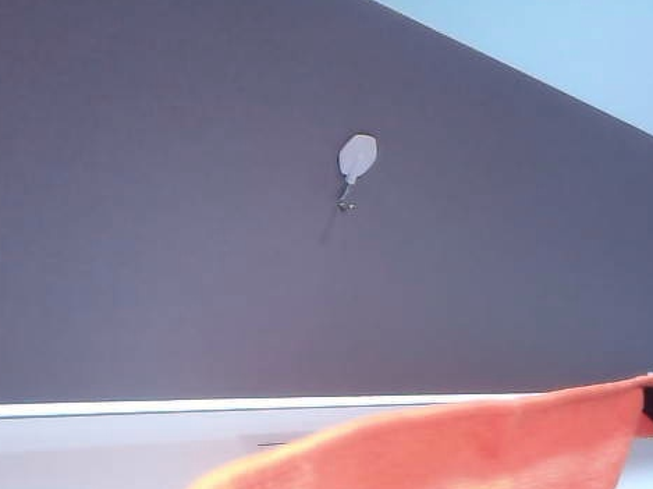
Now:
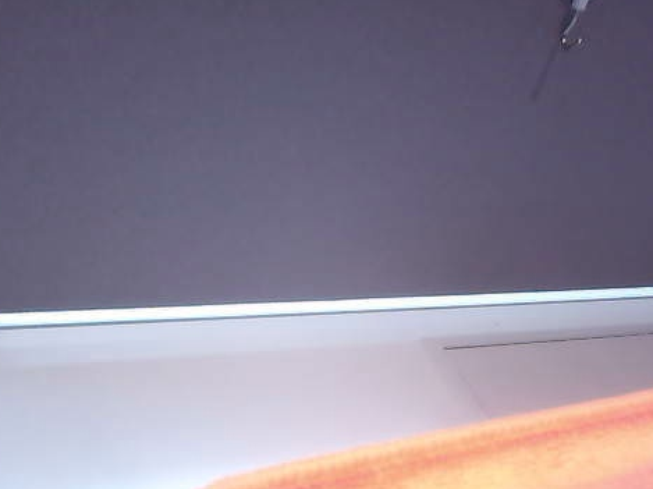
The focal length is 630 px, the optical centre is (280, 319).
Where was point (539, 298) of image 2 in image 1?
[337, 402]
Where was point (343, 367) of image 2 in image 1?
[166, 461]
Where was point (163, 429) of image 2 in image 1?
out of view
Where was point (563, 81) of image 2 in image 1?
[342, 233]
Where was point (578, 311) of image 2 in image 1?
[368, 413]
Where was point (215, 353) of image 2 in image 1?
[44, 449]
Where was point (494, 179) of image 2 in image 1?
[295, 303]
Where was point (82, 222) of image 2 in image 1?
out of view
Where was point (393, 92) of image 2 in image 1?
[212, 232]
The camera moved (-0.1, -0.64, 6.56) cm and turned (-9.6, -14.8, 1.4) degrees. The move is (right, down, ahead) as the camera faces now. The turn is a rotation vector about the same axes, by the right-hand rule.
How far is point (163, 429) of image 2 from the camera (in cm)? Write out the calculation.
Same point in image 1: out of view, so can't triangulate
Depth ≈ 36.5 cm
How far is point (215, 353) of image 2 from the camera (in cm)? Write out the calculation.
Same point in image 1: (44, 449)
Lens distortion: small
With the camera's turn undone = (44, 449) rotated by (9.6, 14.8, -1.4) degrees = (221, 340)
Parallax in y = 340 - 353 = -13 px
Pixels from centre = 340 - 319 = 21 px
Depth = (focal length · move down - pixels from centre · move ahead) / parallax = (630 · (-0.64) - 21 · 6.56) / (-13) = (-403.2 - 137.76) / (-13) = -540.96 / (-13) = 41.6 cm
